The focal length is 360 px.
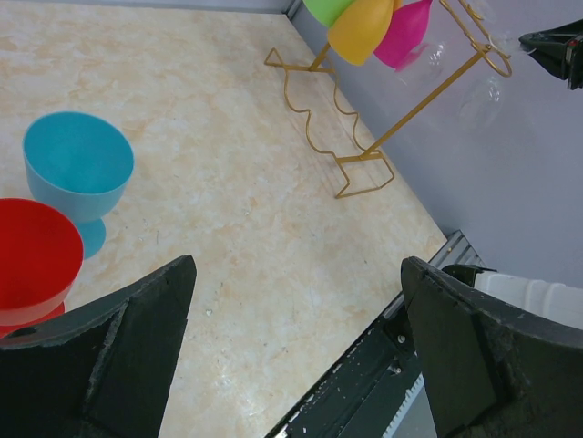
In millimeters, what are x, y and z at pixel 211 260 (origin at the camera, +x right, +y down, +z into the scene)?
(-118, 57, 498)

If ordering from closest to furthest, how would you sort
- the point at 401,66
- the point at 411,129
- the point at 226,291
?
the point at 226,291, the point at 401,66, the point at 411,129

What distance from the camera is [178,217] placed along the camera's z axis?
1.642 ft

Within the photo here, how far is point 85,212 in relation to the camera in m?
0.308

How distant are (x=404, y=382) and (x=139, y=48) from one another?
71.0 cm

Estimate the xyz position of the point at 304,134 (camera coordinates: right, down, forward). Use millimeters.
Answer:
(18, -175, 734)

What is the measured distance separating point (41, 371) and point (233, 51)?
0.773m

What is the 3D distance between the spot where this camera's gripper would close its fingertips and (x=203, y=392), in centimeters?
34.3

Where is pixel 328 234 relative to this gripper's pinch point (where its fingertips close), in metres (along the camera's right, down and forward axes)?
(0.057, 0.007, 0.492)

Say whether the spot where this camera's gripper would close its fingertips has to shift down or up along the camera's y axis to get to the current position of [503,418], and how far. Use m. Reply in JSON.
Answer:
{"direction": "down", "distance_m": 0.024}

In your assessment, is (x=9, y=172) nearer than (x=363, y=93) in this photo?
Yes

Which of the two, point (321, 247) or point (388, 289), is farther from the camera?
point (388, 289)

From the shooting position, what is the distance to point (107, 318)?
8.4 cm

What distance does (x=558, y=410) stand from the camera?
62 mm

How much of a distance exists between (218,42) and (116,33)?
200mm

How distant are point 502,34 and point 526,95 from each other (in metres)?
0.128

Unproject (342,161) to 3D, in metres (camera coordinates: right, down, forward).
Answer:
(0.099, -0.124, 0.755)

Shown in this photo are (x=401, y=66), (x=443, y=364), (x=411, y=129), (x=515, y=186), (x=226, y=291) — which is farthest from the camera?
(x=411, y=129)

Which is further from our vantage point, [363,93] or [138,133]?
[363,93]

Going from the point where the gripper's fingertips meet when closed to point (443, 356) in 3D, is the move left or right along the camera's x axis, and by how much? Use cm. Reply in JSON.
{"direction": "right", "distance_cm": 4.3}

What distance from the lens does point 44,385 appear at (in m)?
0.062

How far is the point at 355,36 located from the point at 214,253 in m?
0.407

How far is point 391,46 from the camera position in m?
0.649

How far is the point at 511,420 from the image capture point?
0.074 m

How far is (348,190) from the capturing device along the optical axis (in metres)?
0.727

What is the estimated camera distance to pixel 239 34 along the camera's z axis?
77.1 centimetres

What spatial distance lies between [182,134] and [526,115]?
0.667m
